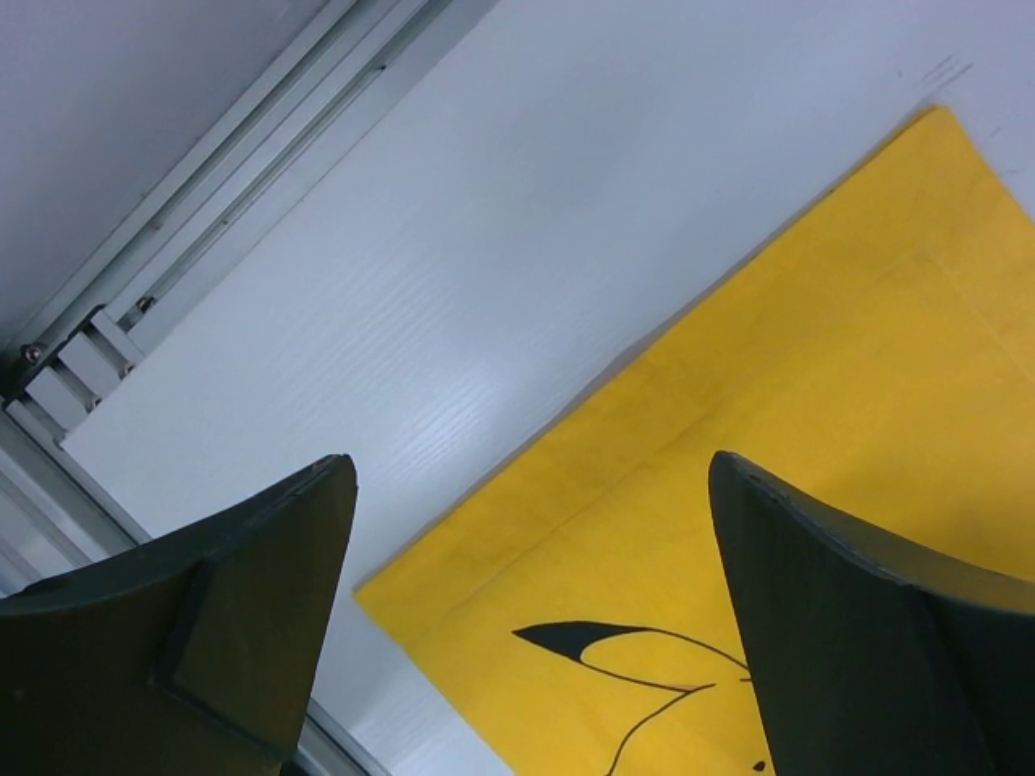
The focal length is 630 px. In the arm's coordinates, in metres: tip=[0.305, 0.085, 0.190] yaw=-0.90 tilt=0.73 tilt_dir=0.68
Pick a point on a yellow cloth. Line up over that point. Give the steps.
Yellow cloth: at (861, 359)
Going straight down, the gripper lands at: (538, 378)
Gap right in the picture ≈ 0.158 m
Gap up in the picture ≈ 0.009 m
Picture right, in the arm's axes = (cos(yaw), sin(yaw)) = (cos(-0.90), sin(-0.90)) = (0.622, -0.783)
Picture up, in the arm's axes = (-sin(yaw), cos(yaw)) = (0.783, 0.622)
Move = gap right * picture right + gap up * picture up = 0.158 * (0.622, -0.783) + 0.009 * (0.783, 0.622) = (0.105, -0.118) m
Goal = tip + move = (0.305, 0.085) + (0.105, -0.118) = (0.410, -0.033) m
Length of the move = sqrt(0.105^2 + (-0.118)^2) = 0.158 m
Lined up to begin with (within 0.02 m)? 0.158 >= 0.02, so no
